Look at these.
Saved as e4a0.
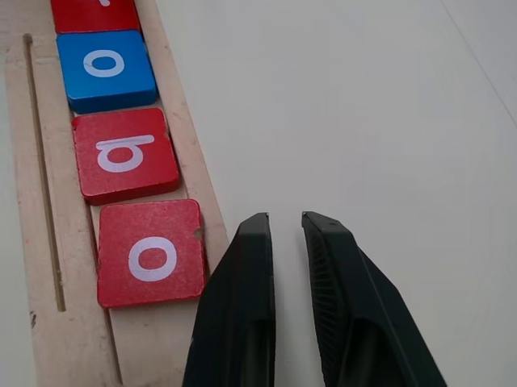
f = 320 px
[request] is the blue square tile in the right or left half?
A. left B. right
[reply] A.
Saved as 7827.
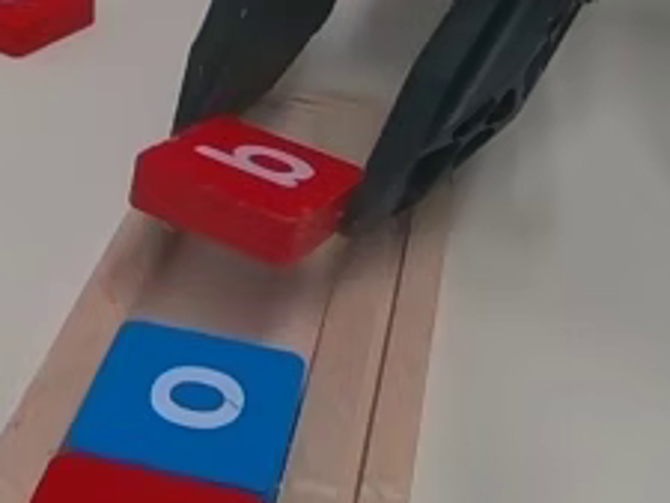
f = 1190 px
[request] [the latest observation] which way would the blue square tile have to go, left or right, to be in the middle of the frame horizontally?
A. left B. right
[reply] B.
